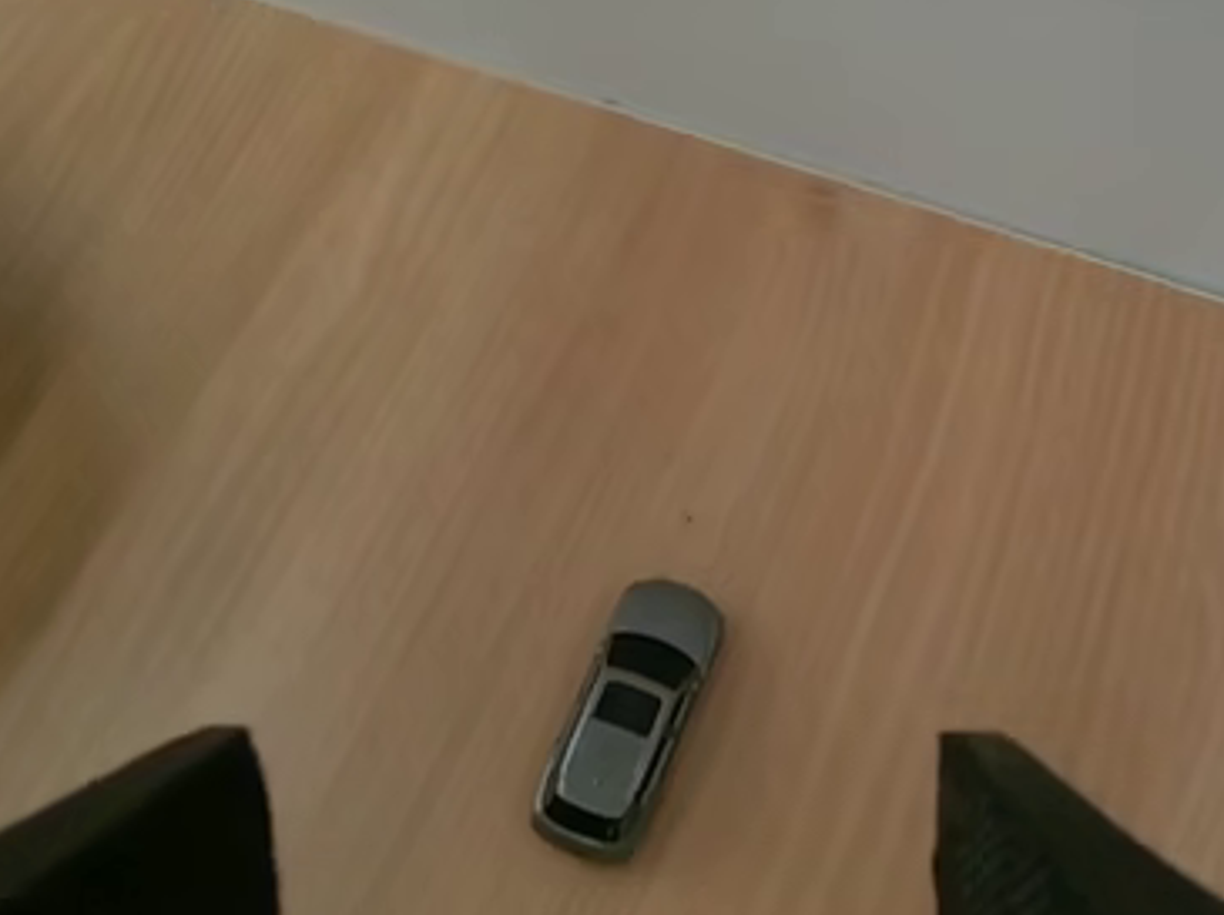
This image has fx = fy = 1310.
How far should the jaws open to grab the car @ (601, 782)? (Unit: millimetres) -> About 25 mm.
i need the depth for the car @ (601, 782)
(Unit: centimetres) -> About 28.7 cm.
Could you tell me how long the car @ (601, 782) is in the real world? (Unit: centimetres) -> About 6.6 cm.
